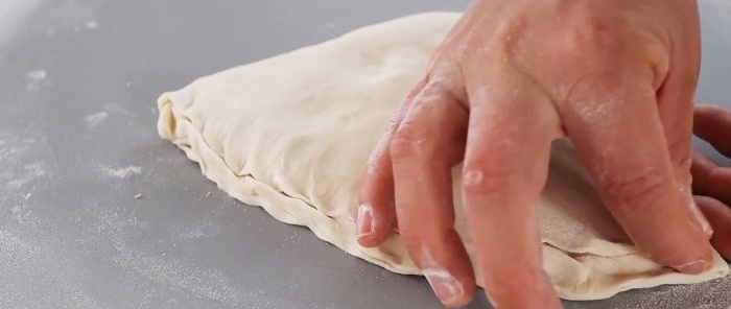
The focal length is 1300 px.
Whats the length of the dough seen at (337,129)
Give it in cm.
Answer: 18.0
